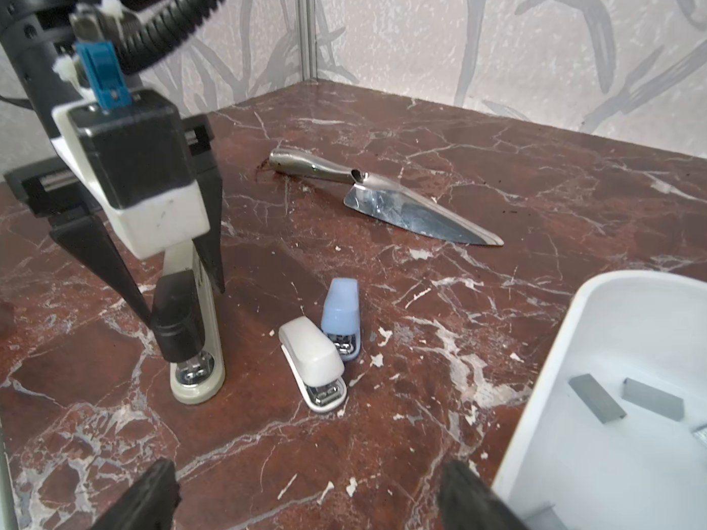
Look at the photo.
### If the robot grabbed at the view's centre and missed the black-and-cream stapler at (180, 321), which way should the next attempt move, left or right?
Options: right | left
left

### Should a hand pushing the black-and-cream stapler at (180, 321) toward the gripper rest on its left side, camera's view?
Options: yes | no
yes

